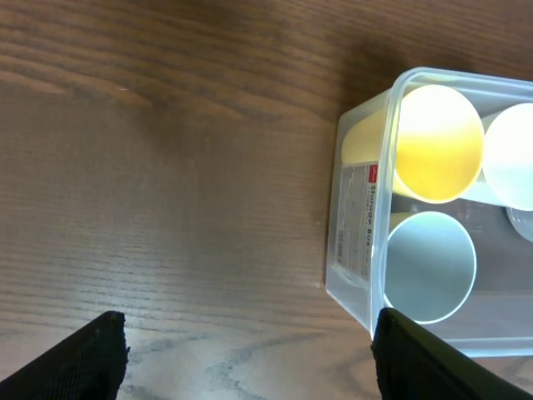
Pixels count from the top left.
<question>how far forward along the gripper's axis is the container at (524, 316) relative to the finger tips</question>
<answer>Approximately 19.3 centimeters.</answer>
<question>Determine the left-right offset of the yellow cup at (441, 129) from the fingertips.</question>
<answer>Right by 13.6 centimeters.</answer>
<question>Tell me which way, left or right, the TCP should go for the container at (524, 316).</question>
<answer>Right.</answer>
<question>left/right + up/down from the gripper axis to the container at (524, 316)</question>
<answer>Right by 26.8 centimeters, down by 17.4 centimeters.</answer>
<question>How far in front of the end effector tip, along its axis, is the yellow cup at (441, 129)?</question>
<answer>Approximately 17.8 centimeters.</answer>
